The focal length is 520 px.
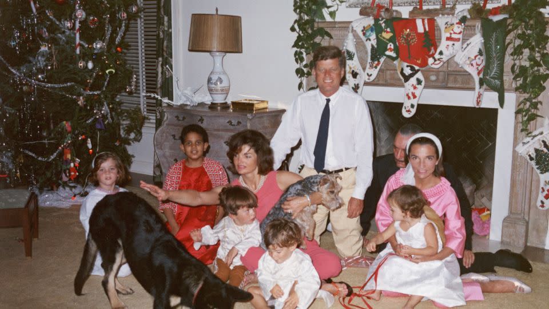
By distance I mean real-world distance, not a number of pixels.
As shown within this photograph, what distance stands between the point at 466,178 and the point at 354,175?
5.45ft

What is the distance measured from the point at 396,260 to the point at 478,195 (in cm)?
215

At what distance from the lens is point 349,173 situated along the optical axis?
3836 mm

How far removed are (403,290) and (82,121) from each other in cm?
386

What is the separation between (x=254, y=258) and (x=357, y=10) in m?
2.65

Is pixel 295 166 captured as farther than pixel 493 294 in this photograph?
Yes

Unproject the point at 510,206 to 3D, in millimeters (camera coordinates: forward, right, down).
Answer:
(4309, 1949, 428)

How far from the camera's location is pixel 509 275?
3.68 meters

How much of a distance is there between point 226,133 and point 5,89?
7.22 ft

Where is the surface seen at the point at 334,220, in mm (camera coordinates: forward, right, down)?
(3941, 452, 495)

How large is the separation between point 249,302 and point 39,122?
3.46 m

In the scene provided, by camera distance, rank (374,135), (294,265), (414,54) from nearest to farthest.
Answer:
(294,265) → (414,54) → (374,135)

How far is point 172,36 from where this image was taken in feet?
19.7

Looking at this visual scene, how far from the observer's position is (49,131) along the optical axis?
218 inches

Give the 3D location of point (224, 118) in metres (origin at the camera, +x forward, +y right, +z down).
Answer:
(4.89, -0.47, -0.34)

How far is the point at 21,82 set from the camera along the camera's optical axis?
203 inches

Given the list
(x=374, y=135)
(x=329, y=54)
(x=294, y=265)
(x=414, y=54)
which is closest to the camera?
(x=294, y=265)

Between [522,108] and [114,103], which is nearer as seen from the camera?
[522,108]

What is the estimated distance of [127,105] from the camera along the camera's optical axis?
689 centimetres

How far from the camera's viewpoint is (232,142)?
3334 mm

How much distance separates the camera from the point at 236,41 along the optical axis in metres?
5.10

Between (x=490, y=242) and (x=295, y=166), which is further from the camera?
(x=295, y=166)

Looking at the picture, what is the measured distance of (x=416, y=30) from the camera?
14.0ft
